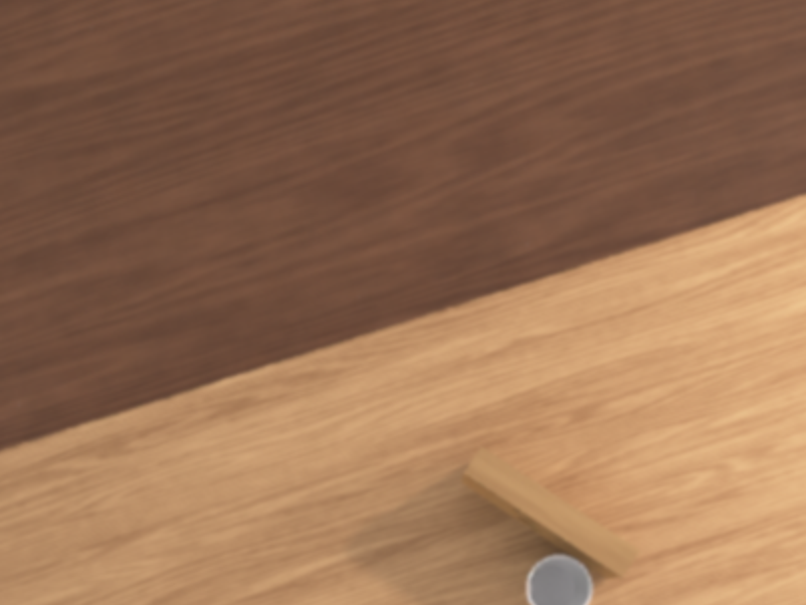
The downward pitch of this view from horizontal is 77°.
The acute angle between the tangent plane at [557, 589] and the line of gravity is 90°.
